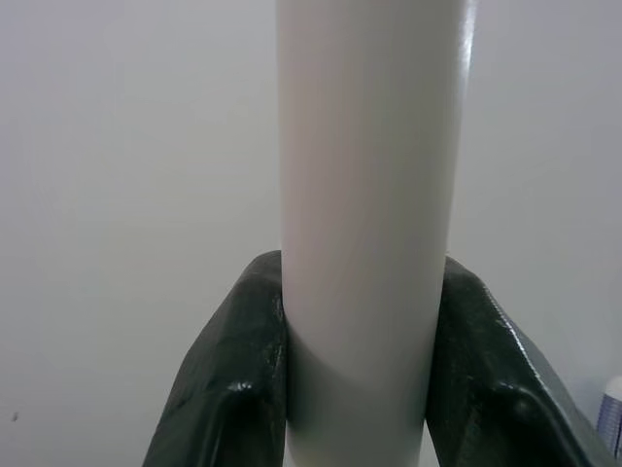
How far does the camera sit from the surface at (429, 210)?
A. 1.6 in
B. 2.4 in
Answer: B.
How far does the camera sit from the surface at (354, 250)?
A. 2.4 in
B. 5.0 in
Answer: A.
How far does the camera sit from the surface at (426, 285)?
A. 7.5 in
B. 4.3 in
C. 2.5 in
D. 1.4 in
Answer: C.
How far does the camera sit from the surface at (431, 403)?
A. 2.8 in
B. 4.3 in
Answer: A.
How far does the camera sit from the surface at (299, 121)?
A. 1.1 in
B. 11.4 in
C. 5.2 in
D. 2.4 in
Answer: D.
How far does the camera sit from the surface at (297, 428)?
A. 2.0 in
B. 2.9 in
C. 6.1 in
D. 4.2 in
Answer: B.
